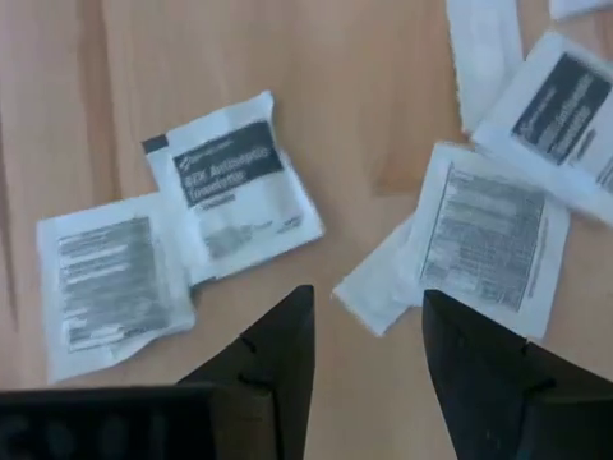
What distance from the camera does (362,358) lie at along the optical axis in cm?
13.7

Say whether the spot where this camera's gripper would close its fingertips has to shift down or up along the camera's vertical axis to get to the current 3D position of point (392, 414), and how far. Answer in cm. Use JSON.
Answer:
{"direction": "down", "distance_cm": 4.1}

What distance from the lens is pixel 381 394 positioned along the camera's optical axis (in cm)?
13.5

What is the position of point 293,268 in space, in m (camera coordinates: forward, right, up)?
(0.143, -0.004, -0.013)

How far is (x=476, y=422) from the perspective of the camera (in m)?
0.073

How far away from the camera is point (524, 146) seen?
13.5 centimetres

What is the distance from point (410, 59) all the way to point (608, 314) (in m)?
0.110

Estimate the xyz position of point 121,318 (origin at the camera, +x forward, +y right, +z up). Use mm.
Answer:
(146, -63, -31)

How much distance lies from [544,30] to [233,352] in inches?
5.91

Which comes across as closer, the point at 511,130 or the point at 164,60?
the point at 511,130

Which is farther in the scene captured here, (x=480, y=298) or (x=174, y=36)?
(x=174, y=36)

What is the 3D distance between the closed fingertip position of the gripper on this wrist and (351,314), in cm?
3.1

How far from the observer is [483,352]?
0.070 m

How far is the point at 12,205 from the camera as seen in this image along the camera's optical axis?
158 mm

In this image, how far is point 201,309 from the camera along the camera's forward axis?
0.145m

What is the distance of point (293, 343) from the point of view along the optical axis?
7.4 cm

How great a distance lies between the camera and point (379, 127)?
0.473ft

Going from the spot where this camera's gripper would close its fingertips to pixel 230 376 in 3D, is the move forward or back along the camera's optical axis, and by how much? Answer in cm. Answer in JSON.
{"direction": "back", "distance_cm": 4.6}

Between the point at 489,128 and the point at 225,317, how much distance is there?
112 millimetres

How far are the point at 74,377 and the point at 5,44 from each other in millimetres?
128

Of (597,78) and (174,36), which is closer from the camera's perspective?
(597,78)

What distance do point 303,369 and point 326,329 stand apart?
0.180 ft

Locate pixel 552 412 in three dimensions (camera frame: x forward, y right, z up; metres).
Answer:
(0.052, 0.032, -0.024)

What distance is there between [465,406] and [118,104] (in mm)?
151

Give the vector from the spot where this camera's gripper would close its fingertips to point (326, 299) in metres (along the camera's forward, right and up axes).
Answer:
(0.032, -0.011, -0.004)
